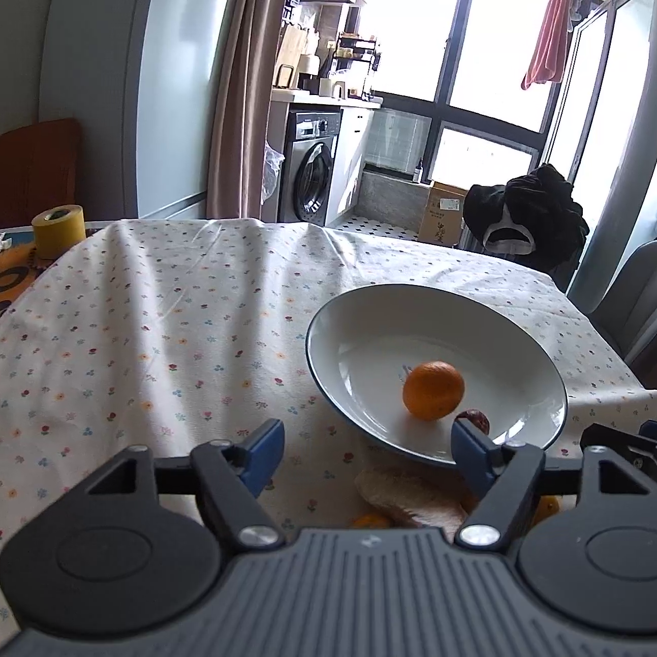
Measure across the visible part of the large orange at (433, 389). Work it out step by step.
Actual size ≈ 4.5 cm
Edge pixels: (410, 413), (455, 368)
Size in pixels = √((455 - 410)² + (413 - 368)²) = 64 px
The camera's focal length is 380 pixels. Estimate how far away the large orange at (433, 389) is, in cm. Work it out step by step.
Distance from the camera = focal length × actual size / size in pixels = 380 × 4.5 / 64 = 26.7 cm
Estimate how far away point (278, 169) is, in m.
1.526
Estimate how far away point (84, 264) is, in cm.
34.5
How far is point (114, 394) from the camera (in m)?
0.229
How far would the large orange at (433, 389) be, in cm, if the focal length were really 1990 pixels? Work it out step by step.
Distance from the camera = focal length × actual size / size in pixels = 1990 × 4.5 / 64 = 139.9 cm
